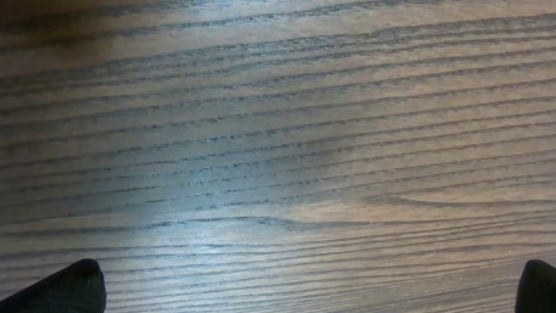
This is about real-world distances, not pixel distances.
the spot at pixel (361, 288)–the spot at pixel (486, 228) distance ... 0.079 m
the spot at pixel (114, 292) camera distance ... 0.179 m
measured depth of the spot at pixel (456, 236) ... 0.217 m
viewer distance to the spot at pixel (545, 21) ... 0.165 m
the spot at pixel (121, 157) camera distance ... 0.151 m
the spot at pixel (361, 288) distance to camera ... 0.217 m
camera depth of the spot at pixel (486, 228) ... 0.220 m
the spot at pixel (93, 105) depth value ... 0.139 m
